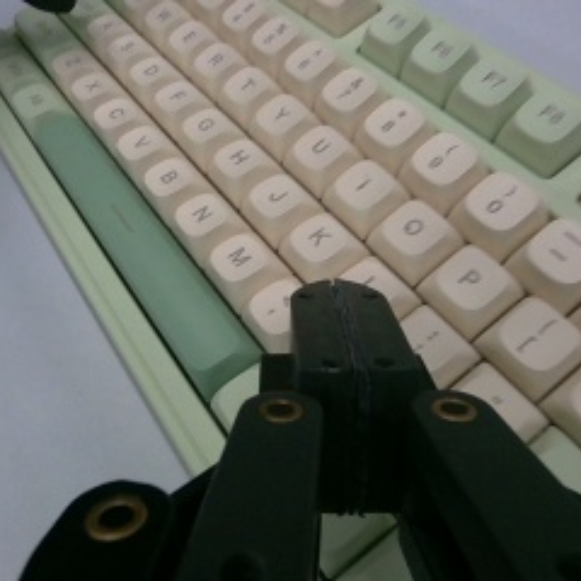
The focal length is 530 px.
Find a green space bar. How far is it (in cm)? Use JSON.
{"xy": [211, 344], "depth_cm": 12.6}
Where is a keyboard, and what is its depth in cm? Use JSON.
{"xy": [257, 148], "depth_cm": 15.4}
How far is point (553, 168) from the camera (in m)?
0.134
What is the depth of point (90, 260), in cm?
15.2
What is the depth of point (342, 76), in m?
0.157
